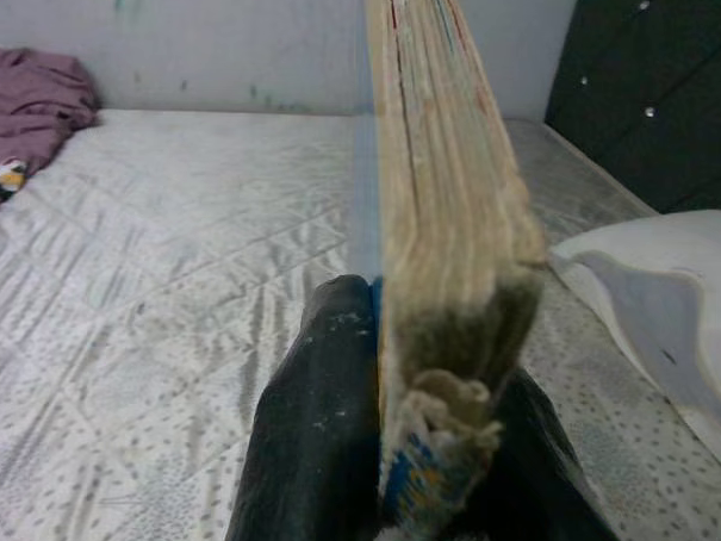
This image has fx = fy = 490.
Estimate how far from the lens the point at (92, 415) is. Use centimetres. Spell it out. Fifty-one centimetres.
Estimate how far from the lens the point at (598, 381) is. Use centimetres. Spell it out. Sixty centimetres.
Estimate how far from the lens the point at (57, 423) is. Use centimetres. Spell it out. Fifty centimetres.
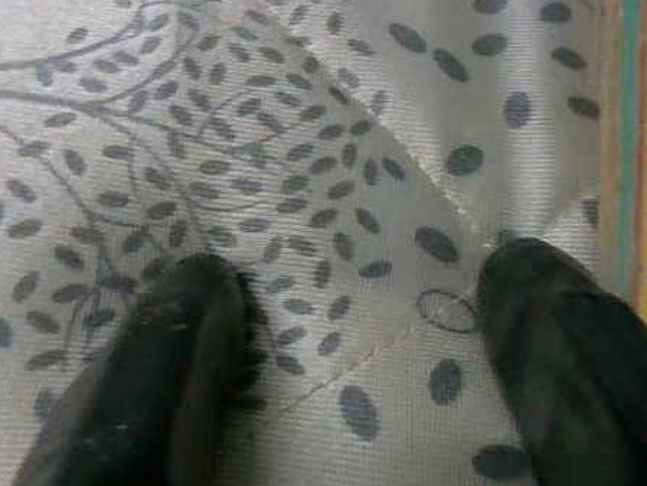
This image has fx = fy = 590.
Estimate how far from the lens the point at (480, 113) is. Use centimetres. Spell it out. Eleven centimetres.
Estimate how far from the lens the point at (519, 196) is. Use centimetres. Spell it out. Eleven centimetres.
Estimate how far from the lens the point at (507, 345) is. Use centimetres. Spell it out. Eight centimetres.
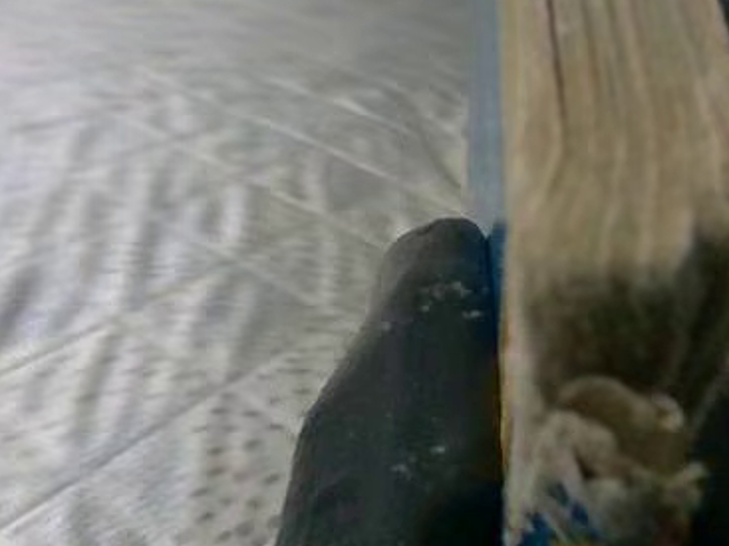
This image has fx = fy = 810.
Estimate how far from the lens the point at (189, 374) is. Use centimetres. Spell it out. Fifty-two centimetres.
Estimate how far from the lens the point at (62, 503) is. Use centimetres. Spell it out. Forty-four centimetres.
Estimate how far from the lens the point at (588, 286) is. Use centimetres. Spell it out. Six centimetres.
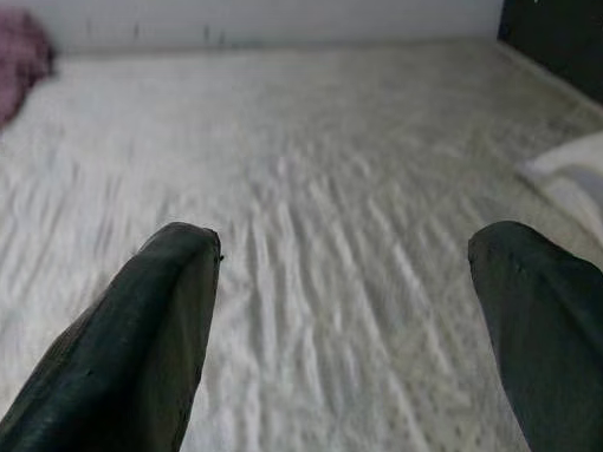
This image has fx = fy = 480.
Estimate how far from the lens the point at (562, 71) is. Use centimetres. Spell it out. One hundred eleven centimetres.
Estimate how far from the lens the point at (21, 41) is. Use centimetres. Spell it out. One hundred thirteen centimetres.
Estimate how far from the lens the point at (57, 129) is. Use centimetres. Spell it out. Ninety-five centimetres.
